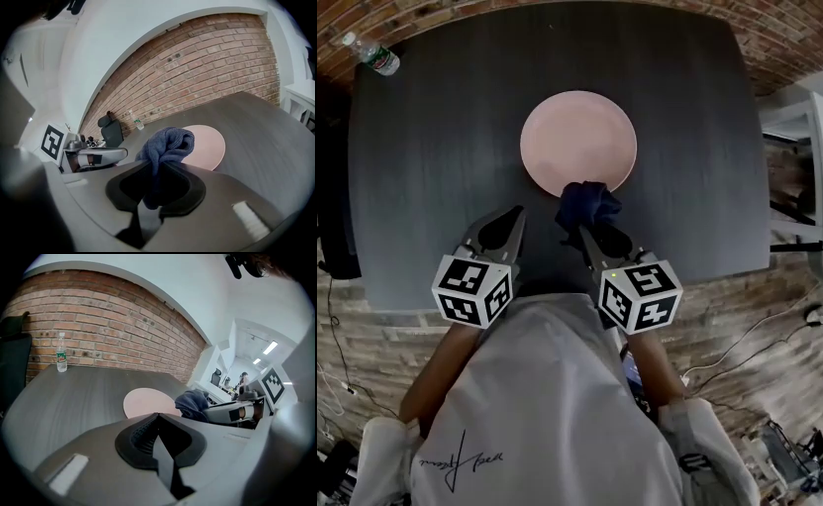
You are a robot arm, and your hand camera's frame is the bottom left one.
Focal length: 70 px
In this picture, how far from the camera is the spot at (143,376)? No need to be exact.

Roughly 62 centimetres

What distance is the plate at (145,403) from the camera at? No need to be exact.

Roughly 34 centimetres

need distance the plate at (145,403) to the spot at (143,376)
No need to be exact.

Roughly 32 centimetres

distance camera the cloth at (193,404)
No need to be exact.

Roughly 14 centimetres

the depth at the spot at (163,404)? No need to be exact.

Roughly 37 centimetres

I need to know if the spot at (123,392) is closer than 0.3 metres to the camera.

No

